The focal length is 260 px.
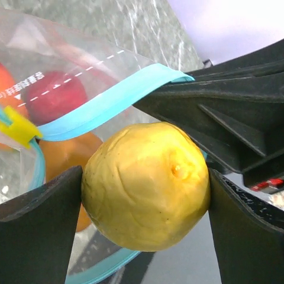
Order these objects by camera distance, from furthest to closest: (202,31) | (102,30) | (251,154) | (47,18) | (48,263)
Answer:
(202,31), (102,30), (47,18), (251,154), (48,263)

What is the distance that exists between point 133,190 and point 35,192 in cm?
4.0

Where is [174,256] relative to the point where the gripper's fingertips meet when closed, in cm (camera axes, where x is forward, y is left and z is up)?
(32.3, -5.9, -19.5)

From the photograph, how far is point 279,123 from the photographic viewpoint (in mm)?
134

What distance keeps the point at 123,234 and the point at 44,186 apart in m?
0.04

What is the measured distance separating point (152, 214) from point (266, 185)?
0.07 metres

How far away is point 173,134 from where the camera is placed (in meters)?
0.13

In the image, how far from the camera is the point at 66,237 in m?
0.12

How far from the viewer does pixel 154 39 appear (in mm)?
527

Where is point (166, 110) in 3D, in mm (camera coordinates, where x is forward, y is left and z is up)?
(144, -14, 17)

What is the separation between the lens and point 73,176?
0.13 metres

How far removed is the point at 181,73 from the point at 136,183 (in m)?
0.06

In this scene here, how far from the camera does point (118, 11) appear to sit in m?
0.47

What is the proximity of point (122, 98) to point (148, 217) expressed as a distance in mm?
58

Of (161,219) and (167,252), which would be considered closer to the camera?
(161,219)

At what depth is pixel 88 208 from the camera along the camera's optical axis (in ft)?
0.42

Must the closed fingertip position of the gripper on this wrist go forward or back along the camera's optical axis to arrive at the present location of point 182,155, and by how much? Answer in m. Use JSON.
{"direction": "back", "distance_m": 0.026}

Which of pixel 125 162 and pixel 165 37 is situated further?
pixel 165 37

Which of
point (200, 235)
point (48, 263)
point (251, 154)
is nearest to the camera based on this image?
point (48, 263)

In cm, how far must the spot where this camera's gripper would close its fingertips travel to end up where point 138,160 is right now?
3.3

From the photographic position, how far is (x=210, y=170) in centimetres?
13.7

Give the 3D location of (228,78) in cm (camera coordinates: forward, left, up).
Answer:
(12.5, -4.3, 3.2)

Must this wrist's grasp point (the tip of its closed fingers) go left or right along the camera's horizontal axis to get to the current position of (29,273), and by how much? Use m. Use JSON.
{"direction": "left", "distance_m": 0.040}

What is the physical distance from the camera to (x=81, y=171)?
0.463 ft

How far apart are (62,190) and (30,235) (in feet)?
0.10

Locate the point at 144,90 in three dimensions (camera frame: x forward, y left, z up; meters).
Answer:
(0.127, -0.002, 0.026)

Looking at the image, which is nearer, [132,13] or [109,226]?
[109,226]
